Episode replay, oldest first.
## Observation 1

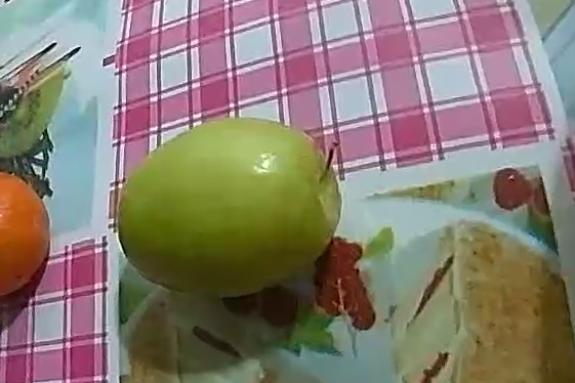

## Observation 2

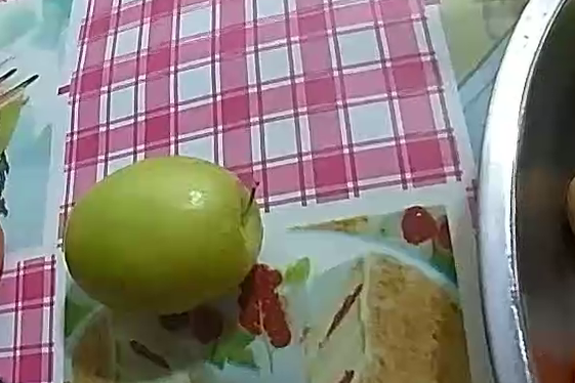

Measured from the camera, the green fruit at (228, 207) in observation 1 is 0.123 meters away.
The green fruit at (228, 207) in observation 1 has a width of 0.049 meters.
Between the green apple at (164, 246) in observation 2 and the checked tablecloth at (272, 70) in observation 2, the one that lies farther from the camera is the checked tablecloth.
